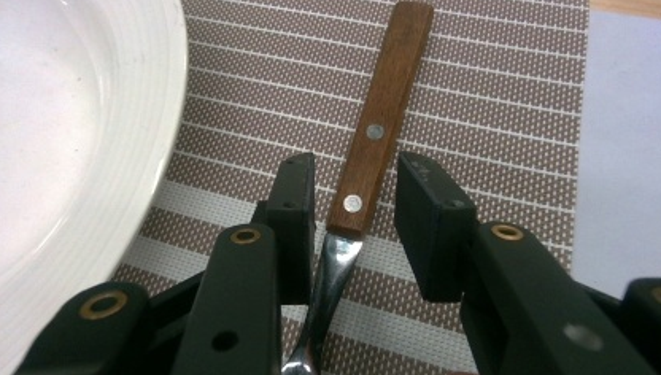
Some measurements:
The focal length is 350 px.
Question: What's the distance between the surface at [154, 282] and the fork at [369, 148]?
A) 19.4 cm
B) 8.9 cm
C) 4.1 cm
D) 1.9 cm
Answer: B)

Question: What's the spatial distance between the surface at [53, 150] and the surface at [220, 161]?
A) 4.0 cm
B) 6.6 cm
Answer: B)

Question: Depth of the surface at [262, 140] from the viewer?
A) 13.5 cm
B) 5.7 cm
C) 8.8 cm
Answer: A)

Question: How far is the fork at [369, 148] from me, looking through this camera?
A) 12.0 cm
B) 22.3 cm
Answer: A)

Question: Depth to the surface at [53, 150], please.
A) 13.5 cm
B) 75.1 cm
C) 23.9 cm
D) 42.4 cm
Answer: A)

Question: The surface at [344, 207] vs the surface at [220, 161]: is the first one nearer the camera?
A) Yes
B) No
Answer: A)

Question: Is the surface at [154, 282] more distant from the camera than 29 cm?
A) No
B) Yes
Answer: A)

